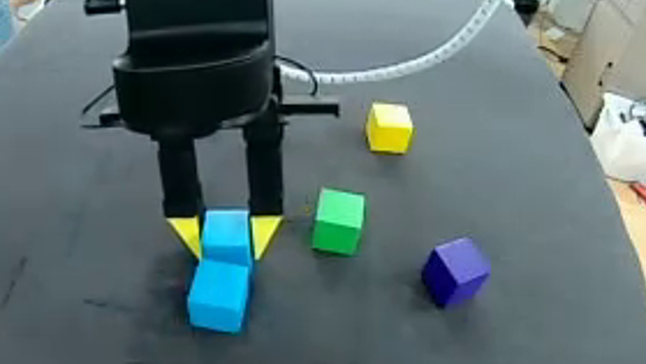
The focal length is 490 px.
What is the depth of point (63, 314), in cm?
28.7
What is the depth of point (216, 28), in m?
0.21
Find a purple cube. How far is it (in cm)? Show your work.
Location: (457, 270)
Opposite edges: (428, 286), (483, 255)
Size in the image = √((483 − 428)² + (286 − 255)²) = 63 px
Real size ≈ 4.2 cm
Distance = focal length × real size / size in the image = 490 × 4.2 / 63 = 32.7 cm
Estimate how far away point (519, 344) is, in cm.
30.2
